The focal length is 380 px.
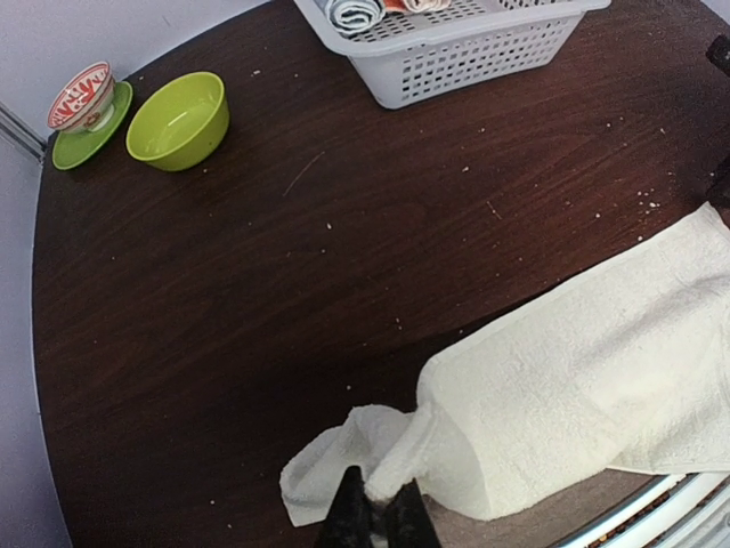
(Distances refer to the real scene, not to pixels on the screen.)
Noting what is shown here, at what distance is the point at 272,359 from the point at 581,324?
225 millimetres

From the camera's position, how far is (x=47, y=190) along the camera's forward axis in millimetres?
393

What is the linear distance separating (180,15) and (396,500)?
63.7cm

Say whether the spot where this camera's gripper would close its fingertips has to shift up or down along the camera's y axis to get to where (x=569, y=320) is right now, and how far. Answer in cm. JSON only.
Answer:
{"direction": "up", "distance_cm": 2.9}

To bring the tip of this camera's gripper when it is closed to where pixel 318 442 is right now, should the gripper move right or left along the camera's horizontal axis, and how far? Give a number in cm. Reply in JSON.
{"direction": "left", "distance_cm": 3.8}

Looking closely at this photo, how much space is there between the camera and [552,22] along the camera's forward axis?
9.75 inches

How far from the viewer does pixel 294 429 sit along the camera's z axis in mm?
253

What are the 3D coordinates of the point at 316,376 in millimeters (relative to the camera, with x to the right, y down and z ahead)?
(-41, 64, 264)

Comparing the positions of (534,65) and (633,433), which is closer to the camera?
(633,433)

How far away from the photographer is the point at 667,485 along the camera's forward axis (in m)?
0.198

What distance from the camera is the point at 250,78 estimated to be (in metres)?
0.383

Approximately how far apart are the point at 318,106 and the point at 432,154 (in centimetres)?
12.9

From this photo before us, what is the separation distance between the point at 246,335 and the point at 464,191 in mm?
204

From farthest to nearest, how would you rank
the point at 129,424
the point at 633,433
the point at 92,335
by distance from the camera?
1. the point at 92,335
2. the point at 129,424
3. the point at 633,433

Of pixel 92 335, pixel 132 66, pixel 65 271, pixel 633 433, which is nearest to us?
pixel 633 433

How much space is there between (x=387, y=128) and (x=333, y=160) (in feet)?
0.188

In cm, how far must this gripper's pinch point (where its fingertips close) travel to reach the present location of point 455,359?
16.2

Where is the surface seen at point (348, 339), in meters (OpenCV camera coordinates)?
(-0.018, 0.038, 0.269)

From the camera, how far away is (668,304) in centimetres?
23.3

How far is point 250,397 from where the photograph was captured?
26.5 cm

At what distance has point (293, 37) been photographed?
39.9cm

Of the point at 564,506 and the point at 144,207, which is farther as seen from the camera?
the point at 144,207

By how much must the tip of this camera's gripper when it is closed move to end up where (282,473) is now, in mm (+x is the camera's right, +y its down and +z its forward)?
(-65, 78, 148)

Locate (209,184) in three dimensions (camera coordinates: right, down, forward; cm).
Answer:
(-15.8, -9.7, 33.6)

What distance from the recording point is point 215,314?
29.1 centimetres

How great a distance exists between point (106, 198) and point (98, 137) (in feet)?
0.376
